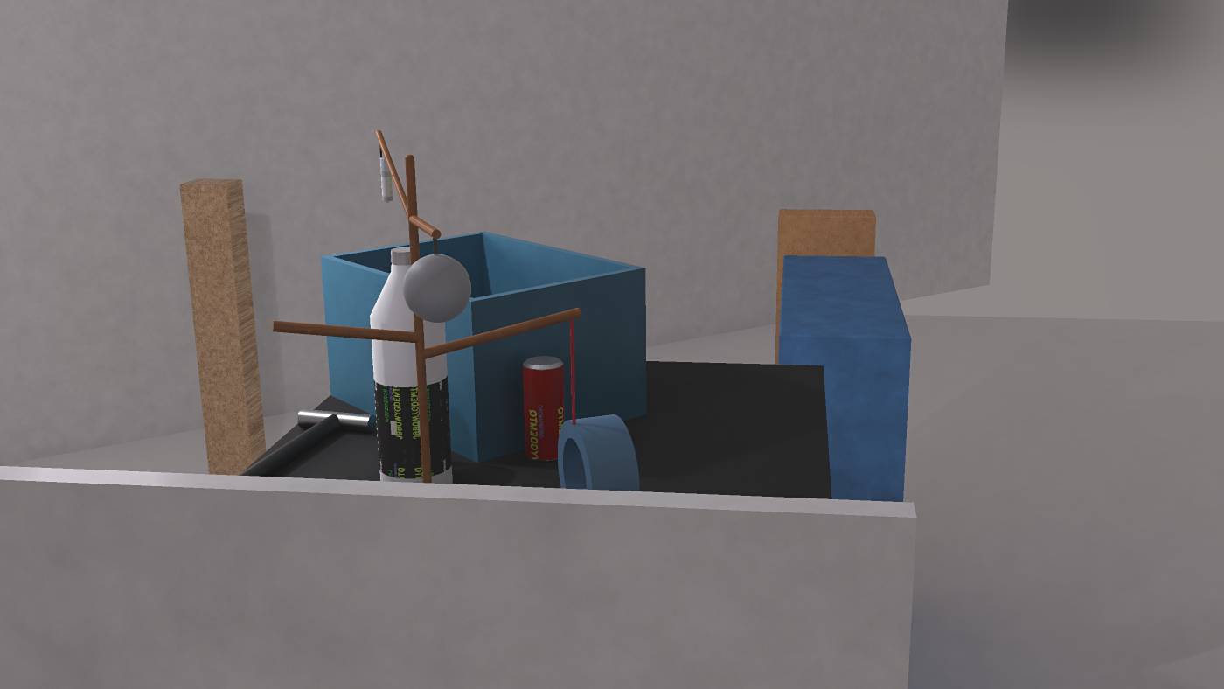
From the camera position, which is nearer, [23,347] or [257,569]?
[257,569]

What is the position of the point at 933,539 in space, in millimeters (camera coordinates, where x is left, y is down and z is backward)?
(-916, 557, -3691)

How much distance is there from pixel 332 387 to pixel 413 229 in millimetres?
894

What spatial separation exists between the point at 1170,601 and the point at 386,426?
8.225 feet

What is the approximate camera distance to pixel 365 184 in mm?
4845

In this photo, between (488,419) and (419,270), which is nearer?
(419,270)

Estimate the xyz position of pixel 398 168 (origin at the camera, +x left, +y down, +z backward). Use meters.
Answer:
(0.809, -0.667, -4.901)

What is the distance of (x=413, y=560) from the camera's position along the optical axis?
691mm

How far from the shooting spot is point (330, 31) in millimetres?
4648

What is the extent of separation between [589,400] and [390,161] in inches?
25.56

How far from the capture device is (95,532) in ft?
2.343

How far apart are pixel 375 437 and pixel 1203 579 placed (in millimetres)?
2533

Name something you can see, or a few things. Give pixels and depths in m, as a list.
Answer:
- bottle (404,387): 1.526 m

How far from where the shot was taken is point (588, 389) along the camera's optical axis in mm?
1821

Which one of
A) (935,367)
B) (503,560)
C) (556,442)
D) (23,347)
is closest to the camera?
(503,560)

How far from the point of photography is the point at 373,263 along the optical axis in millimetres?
2001

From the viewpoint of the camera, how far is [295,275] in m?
4.778

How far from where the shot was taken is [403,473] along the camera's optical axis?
1555 millimetres
